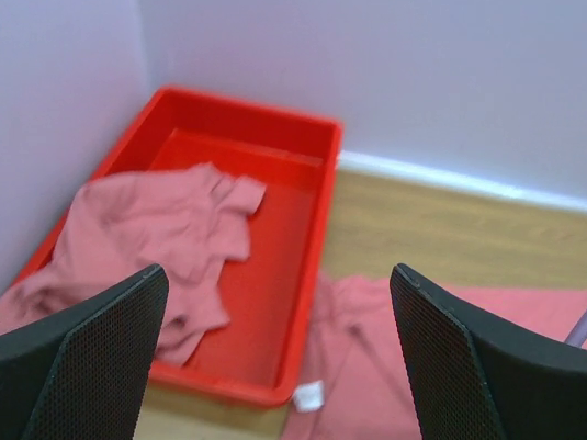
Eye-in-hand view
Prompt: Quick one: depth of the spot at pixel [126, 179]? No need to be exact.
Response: Roughly 53 centimetres

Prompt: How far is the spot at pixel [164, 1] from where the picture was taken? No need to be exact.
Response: Roughly 60 centimetres

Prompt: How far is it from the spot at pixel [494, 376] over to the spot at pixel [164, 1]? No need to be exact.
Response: Roughly 66 centimetres

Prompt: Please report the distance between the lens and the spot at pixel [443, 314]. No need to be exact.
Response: Roughly 10 centimetres

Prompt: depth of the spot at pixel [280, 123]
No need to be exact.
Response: Roughly 67 centimetres

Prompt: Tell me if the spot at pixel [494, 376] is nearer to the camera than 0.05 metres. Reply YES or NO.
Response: NO

